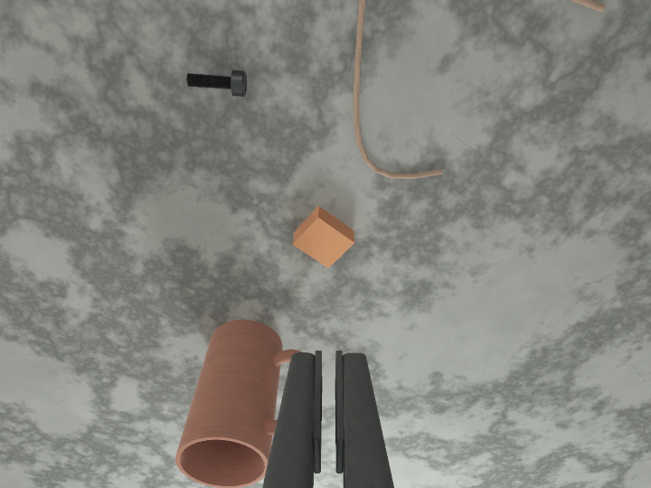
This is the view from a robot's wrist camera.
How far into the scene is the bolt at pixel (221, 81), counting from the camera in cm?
27.4
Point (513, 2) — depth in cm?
25.8
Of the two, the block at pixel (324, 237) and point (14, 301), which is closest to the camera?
block at pixel (324, 237)
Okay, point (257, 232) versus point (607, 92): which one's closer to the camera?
point (607, 92)
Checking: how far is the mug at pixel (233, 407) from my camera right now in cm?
32.7
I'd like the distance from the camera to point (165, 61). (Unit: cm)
27.8
